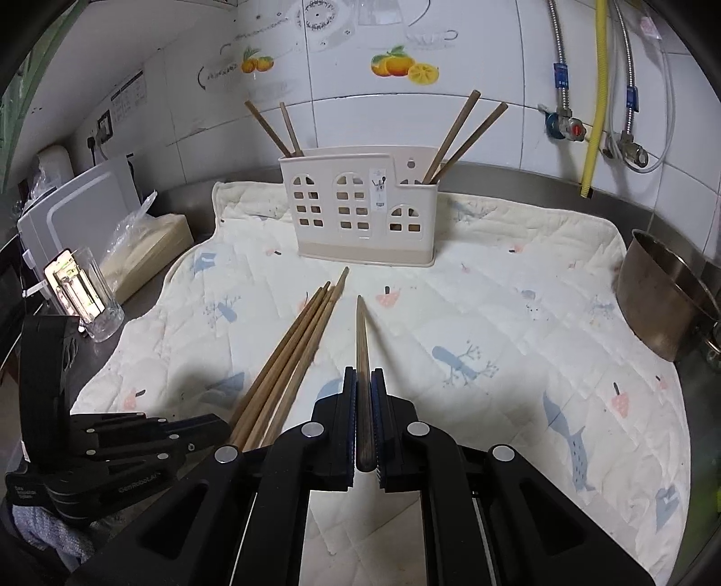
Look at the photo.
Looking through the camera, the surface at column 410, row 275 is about 338mm away.
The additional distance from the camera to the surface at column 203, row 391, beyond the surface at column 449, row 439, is 148mm.
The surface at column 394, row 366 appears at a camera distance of 234mm.
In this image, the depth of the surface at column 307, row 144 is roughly 408mm.
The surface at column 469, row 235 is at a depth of 390mm.
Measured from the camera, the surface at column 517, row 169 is 348mm away.
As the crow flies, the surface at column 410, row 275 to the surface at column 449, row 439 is 278mm.
